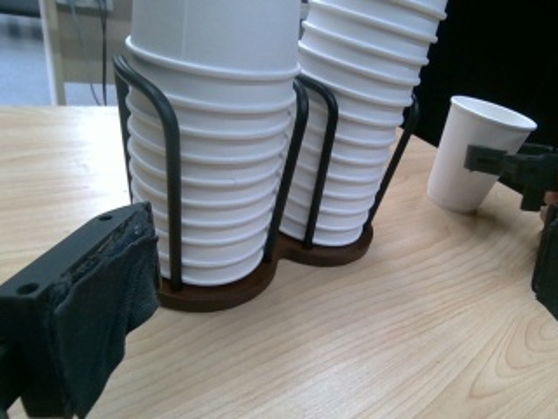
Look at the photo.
please estimate depth for the cup holder at pixel 225,292
Use a full sentence.
=> The cup holder at pixel 225,292 sits 23.4 cm from the camera.
Of the two, the point at 156,112 and the point at 54,102, which one is farther back? Use a full sentence.
=> From the camera's viewpoint, the farther of the point at 156,112 and the point at 54,102 is the point at 54,102.
What's the depth of the point at 246,327 in this frame? Tell me briefly.
=> The point at 246,327 is at a depth of 22.9 cm.
How far does the point at 227,170 lie from the point of view of this shot? Use a full sentence.
=> Relative to the camera, the point at 227,170 sits at a depth of 19.2 cm.
Estimate the real-world distance between the point at 246,327 and the cup holder at pixel 225,292. Reply in plain English.
=> Straight-line distance, the point at 246,327 to the cup holder at pixel 225,292: 2.4 cm.
